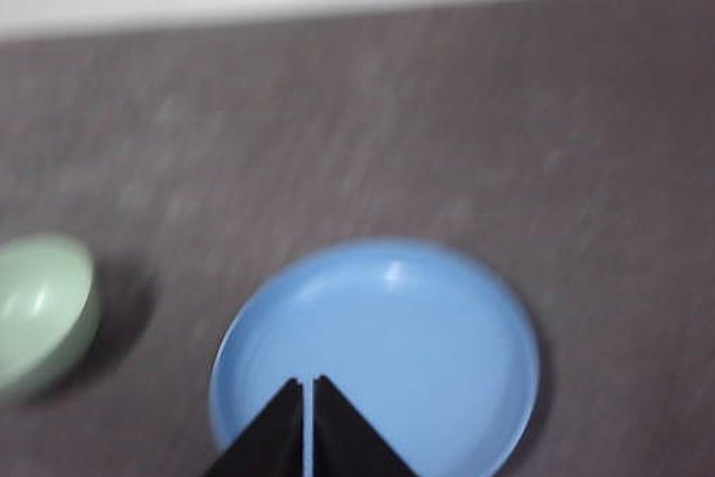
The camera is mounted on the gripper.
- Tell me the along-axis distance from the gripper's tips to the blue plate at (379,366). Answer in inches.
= 10
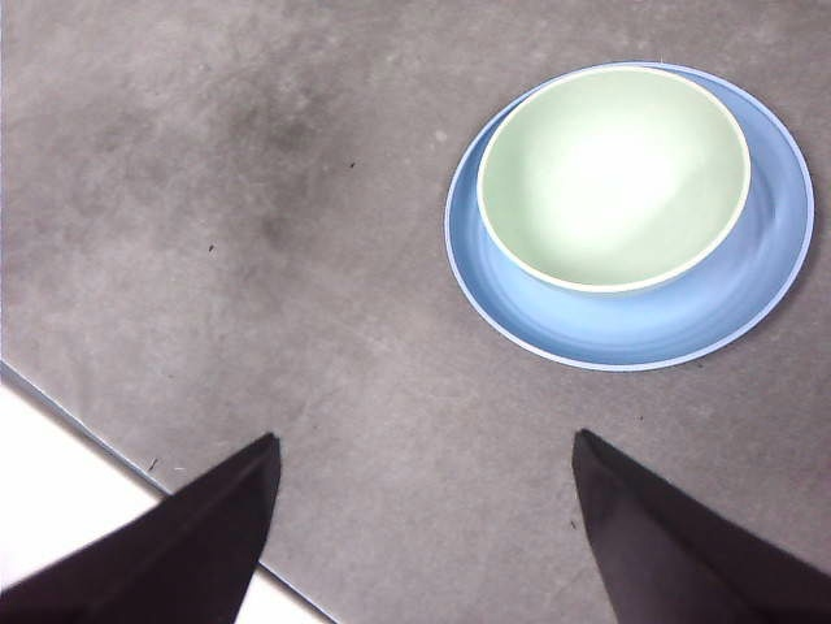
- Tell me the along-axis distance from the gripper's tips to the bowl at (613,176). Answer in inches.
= 11
